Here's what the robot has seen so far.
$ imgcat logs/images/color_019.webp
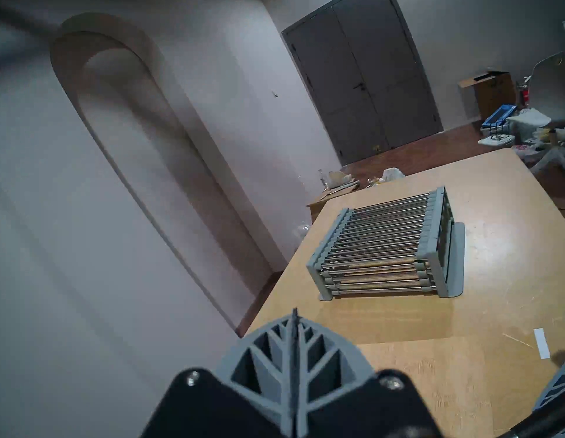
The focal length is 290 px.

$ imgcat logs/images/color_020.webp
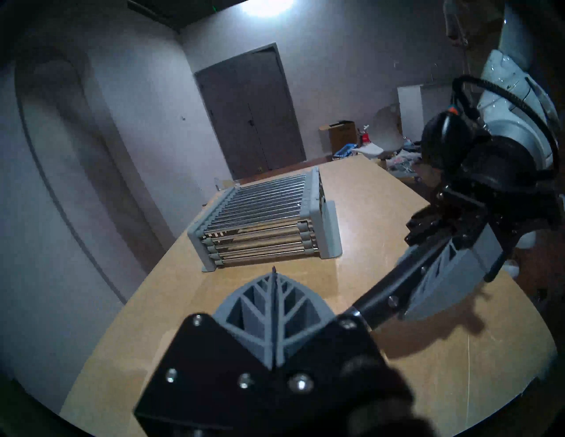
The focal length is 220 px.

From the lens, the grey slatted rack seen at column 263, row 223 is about 13 inches away.
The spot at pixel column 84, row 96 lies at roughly 54 inches from the camera.
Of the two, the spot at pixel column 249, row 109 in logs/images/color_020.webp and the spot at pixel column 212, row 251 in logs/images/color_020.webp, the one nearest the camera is the spot at pixel column 212, row 251 in logs/images/color_020.webp.
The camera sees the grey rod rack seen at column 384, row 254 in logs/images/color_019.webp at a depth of 17 inches.
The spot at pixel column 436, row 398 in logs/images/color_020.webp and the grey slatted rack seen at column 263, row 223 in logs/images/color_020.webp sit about 11 inches from each other.
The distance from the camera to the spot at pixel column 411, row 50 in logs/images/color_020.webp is 125 inches.
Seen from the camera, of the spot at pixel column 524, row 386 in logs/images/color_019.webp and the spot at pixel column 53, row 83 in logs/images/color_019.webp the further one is the spot at pixel column 53, row 83 in logs/images/color_019.webp.
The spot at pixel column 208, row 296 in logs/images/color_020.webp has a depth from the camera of 13 inches.
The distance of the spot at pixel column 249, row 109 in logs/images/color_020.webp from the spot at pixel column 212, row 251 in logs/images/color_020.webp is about 159 inches.
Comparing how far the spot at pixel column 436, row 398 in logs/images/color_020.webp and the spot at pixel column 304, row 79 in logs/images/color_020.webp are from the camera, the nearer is the spot at pixel column 436, row 398 in logs/images/color_020.webp.
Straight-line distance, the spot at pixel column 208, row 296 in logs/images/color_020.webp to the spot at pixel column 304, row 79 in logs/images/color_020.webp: 164 inches.
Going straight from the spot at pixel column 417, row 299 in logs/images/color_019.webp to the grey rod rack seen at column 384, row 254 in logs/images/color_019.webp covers 4 inches.
